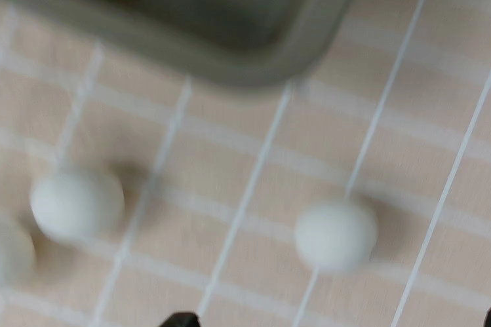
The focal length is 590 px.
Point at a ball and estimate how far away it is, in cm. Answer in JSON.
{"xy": [335, 232], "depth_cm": 27.4}
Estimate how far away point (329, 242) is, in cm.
27.4
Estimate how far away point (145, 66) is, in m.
0.292
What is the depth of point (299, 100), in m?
0.295
